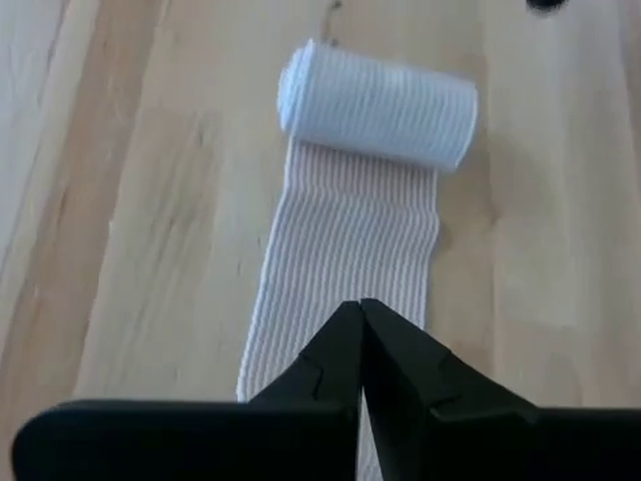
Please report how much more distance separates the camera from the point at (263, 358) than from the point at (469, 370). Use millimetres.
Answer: 115 millimeters.
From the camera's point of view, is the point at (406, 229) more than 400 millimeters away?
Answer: No.
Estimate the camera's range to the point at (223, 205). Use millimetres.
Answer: 199 millimeters.
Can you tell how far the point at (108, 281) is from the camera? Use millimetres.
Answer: 182 millimeters.
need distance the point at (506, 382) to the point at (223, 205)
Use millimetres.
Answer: 154 millimeters.
